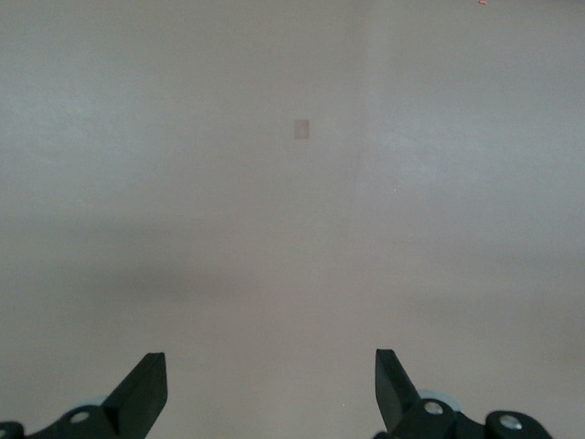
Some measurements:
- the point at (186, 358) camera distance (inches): 23.3
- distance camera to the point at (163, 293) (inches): 22.6
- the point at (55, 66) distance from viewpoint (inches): 20.5
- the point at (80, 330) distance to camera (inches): 22.7
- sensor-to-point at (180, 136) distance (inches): 21.4
